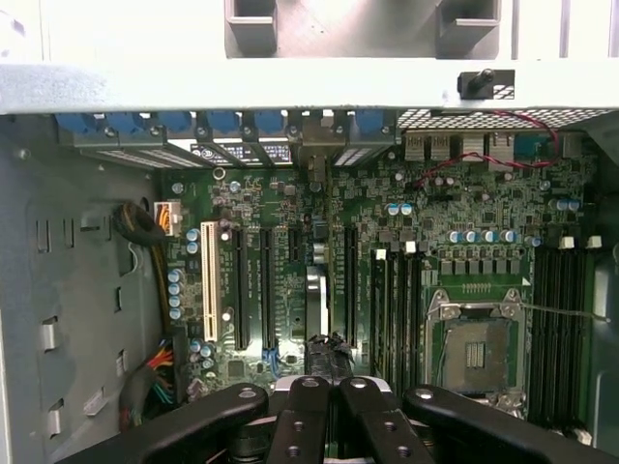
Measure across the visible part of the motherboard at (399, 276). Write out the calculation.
Real size ≈ 31.1 cm
Edge pixels: (167, 265), (583, 285)
Apparent size = sqrt((583 - 167)^2 + (285 - 265)^2) = 416 px
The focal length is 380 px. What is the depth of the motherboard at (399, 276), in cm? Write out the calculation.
Distance = focal length * real size / apparent size = 380 * 31.1 / 416 = 28.4 cm
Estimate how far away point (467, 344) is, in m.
0.288
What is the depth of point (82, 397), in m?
0.186
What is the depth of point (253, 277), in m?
0.283
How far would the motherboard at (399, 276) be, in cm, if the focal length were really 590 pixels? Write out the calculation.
Distance = focal length * real size / apparent size = 590 * 31.1 / 416 = 44.1 cm
